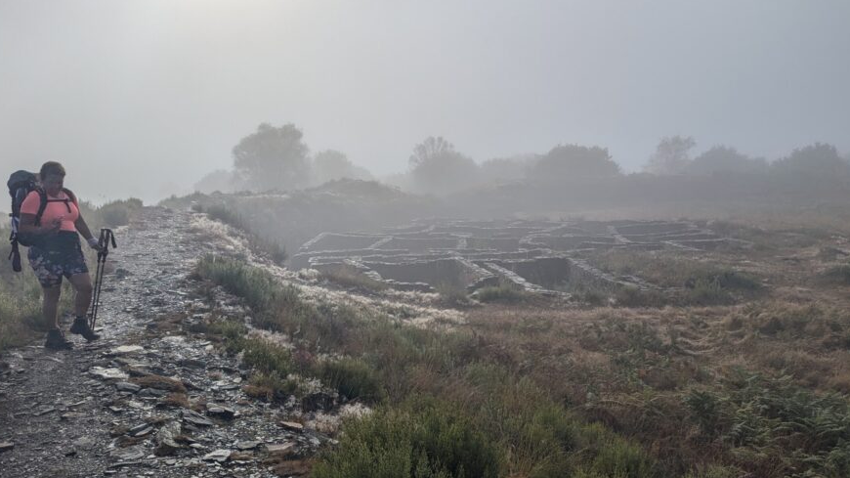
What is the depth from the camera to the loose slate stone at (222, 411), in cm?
624.6
